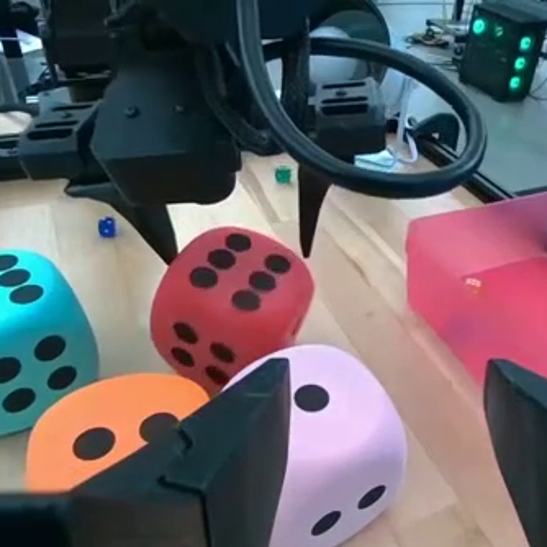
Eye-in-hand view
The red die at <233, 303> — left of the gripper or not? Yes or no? yes
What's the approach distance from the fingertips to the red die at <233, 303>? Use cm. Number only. 18.9
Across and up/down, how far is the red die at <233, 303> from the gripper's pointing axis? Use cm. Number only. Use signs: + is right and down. (-7.5, 5.9)
